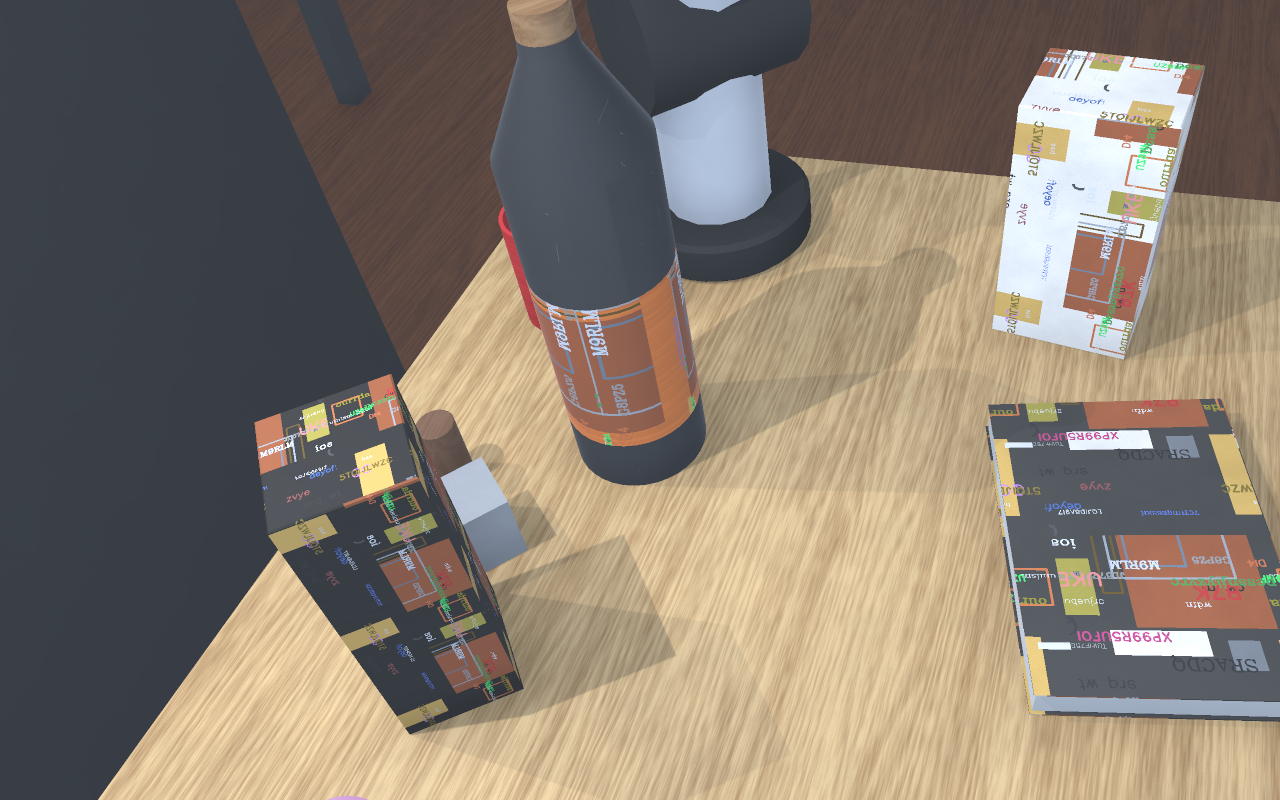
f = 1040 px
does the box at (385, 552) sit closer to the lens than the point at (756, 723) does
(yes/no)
Yes.
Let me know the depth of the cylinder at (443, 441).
It's about 26.2 inches away.
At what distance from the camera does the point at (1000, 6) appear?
Roughly 86.1 inches from the viewpoint.
